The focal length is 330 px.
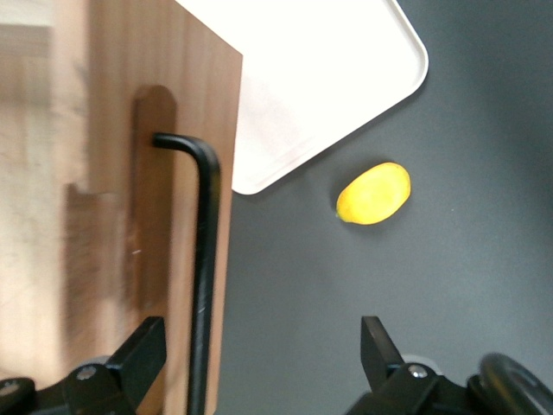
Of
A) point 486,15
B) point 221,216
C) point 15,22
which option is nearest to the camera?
point 15,22

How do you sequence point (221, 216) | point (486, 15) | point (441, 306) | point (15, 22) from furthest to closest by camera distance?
point (441, 306) > point (486, 15) > point (221, 216) > point (15, 22)

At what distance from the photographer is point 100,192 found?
0.127 meters

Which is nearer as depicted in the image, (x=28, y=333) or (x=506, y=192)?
(x=28, y=333)

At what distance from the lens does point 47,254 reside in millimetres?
131

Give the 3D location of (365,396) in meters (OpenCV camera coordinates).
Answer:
(0.020, 0.045, 0.079)

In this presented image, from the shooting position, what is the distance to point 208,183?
0.139 m

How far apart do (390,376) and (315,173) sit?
1.019 ft

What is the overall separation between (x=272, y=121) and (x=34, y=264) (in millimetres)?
307

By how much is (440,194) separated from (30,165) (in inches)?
14.14

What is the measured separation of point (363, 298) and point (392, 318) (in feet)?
0.136

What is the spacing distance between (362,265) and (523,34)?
286 millimetres

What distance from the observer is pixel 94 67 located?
0.384ft

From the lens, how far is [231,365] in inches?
18.78

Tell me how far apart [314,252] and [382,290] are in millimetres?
93

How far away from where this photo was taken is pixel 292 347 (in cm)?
44.5

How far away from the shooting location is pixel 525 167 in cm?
33.6

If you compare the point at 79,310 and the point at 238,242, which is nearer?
the point at 79,310

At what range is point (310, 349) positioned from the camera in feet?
1.437

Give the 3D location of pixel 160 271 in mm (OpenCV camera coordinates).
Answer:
(-62, 33, 171)

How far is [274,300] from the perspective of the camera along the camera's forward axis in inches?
17.36

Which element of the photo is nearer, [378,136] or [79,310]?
[79,310]

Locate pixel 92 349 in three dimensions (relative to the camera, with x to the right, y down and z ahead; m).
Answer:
(-0.078, 0.058, 0.136)
